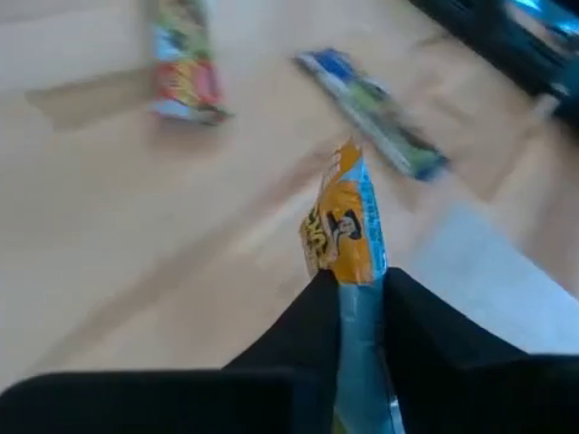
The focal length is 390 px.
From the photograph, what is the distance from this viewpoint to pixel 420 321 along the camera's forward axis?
0.232 ft

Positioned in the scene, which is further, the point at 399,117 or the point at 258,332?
the point at 399,117

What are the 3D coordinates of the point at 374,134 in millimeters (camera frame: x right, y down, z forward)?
(54, -52, 244)

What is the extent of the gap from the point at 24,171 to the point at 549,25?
559 millimetres

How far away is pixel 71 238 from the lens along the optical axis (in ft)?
0.549

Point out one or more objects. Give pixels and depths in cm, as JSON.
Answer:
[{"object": "orange-blue granola bar", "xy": [344, 235], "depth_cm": 10.2}]

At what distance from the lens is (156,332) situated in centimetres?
15.5

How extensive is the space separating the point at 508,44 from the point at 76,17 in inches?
14.00

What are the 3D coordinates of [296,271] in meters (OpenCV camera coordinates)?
(0.004, 0.026, 0.187)

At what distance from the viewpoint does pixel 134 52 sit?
0.239 m

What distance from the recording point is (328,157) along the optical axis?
0.234 m

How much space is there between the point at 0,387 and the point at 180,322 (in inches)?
2.30

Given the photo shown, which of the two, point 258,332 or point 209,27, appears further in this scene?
point 209,27

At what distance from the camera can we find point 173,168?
0.656 ft

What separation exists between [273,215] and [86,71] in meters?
0.130

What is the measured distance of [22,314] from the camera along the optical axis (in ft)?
0.482

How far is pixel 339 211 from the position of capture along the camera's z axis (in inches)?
4.12

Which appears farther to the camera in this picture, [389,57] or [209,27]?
[389,57]
